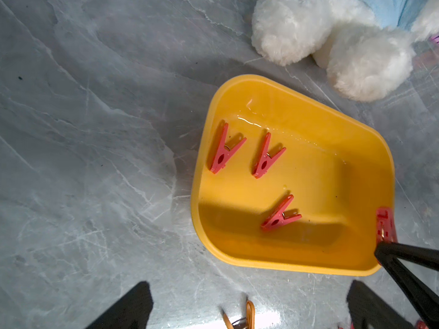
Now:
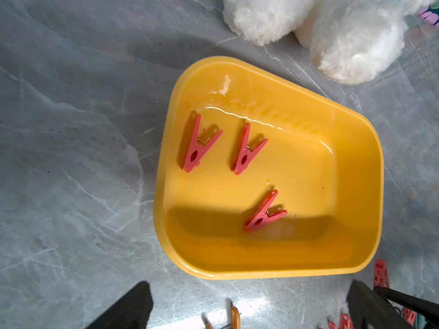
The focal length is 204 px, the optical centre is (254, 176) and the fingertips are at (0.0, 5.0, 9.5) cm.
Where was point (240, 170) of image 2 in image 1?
[260, 174]
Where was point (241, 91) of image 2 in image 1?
[264, 105]
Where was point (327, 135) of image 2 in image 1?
[341, 147]
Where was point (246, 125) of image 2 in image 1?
[267, 134]
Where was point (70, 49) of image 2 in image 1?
[126, 66]
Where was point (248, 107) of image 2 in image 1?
[269, 118]
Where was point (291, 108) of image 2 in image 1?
[308, 121]
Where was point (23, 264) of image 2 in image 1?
[76, 242]
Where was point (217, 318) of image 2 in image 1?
[233, 311]
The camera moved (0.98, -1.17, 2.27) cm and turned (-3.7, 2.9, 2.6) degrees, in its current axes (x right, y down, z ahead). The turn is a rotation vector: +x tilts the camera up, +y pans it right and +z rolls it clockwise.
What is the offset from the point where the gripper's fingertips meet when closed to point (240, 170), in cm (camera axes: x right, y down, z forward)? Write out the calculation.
In image 1: (260, 174)
Lens distortion: small
Without the rotation = (260, 174) rotated by (3.7, -2.9, -2.6) degrees = (249, 161)
Parallax in x = 249 - 240 = 9 px, too small to triangulate
Estimated depth ≈ 22.4 cm
Right of the camera = (x - centre x) * depth / focal length = (240 - 254) * 22.4 / 204 = -1.5 cm
Down from the camera = (y - centre y) * depth / focal length = (170 - 176) * 22.4 / 204 = -0.7 cm
From the fingertips = (right, down, depth) - fingertips = (-1.5, -0.7, 22.4) - (0.0, 5.0, 9.5) = (-1.5, -5.7, 12.9) cm
Would closing now pinch that exact spot? no
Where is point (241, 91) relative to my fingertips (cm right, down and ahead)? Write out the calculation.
In image 1: (264, 105)
Lens distortion: small
Without the rotation = (264, 105) rotated by (3.7, -2.9, -2.6) degrees = (250, 90)
Parallax in x = 250 - 241 = 9 px, too small to triangulate
Estimated depth ≈ 20.3 cm
Right of the camera ≈ -1.3 cm
Down from the camera ≈ -7.9 cm
From the fingertips = (right, down, depth) - fingertips = (-1.3, -7.9, 20.3) - (0.0, 5.0, 9.5) = (-1.3, -12.9, 10.8) cm
Would closing now pinch that exact spot? no
